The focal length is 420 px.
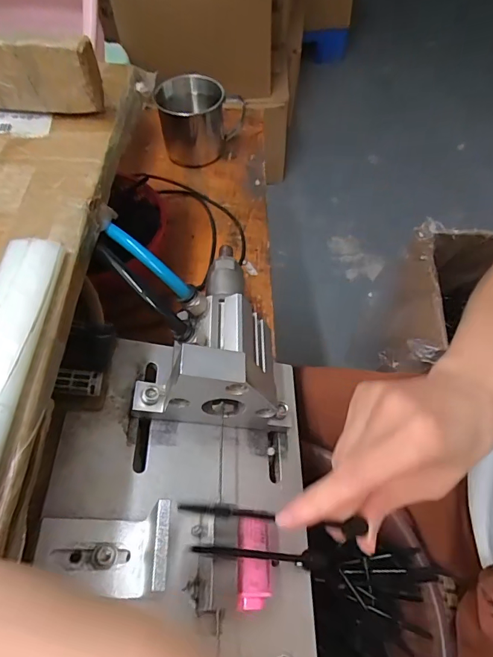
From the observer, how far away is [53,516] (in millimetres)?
230

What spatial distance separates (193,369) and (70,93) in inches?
7.81

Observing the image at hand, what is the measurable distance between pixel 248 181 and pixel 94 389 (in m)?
0.32

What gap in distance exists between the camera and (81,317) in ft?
0.88

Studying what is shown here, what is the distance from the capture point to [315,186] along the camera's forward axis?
1.69 m

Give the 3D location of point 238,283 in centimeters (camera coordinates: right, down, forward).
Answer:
(-0.6, -3.2, 30.7)

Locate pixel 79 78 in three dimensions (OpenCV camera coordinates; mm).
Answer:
(-105, -157, 265)

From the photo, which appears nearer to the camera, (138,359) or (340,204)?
(138,359)

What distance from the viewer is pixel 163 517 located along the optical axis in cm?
19.3

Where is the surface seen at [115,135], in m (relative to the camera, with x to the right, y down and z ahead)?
(-0.087, -0.128, 0.280)

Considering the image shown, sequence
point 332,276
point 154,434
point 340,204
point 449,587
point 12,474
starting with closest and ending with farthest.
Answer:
point 12,474 < point 154,434 < point 449,587 < point 332,276 < point 340,204

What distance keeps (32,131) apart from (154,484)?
243mm

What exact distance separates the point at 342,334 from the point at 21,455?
4.880 feet

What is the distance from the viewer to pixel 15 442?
0.560 feet

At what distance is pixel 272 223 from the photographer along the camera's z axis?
152.6 cm

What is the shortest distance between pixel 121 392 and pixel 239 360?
0.300 ft

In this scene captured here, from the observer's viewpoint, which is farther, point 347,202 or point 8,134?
point 347,202

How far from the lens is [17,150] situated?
0.27m

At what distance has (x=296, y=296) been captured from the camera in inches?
59.33

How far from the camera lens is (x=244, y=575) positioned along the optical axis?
0.23m

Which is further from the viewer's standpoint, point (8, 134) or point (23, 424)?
point (8, 134)

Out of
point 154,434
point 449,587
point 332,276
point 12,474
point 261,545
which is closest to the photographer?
point 12,474

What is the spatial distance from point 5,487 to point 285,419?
178 millimetres
